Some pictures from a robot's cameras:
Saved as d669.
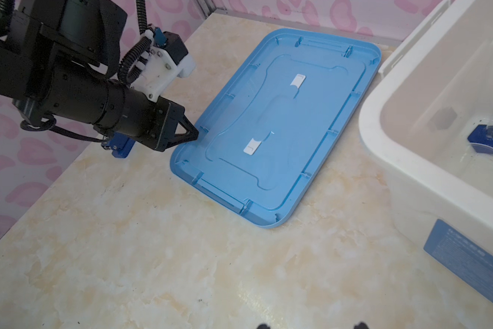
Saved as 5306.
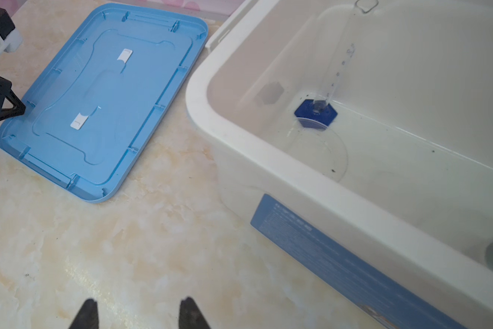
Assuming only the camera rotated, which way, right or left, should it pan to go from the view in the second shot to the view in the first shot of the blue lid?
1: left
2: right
1

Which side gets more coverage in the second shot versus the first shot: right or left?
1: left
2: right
2

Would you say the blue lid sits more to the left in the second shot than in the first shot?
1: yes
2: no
1

